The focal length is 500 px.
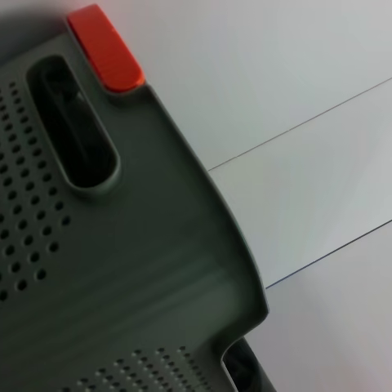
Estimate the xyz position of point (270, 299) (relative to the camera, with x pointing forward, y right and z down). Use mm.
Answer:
(866, 130, 182)

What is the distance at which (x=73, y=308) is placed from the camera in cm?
23.7

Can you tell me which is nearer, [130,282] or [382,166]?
[130,282]

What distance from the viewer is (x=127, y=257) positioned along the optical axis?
24.0cm

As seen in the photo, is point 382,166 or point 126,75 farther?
point 382,166

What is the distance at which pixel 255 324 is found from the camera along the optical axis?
272 millimetres

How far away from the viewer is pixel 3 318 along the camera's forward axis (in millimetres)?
236

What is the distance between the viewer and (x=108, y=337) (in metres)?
0.244

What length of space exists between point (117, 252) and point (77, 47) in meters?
0.147

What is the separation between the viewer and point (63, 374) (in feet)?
0.809

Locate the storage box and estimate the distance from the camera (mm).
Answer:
[113,270], 239 mm

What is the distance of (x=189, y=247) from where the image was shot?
0.786 ft

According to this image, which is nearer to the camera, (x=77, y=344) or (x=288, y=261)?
(x=77, y=344)

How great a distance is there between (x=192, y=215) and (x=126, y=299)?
0.051 meters

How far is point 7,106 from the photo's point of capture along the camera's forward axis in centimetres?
30.6

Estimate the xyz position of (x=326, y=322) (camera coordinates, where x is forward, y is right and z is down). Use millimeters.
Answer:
(841, 220, 214)

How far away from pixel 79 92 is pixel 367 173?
557 millimetres

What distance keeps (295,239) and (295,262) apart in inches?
3.08
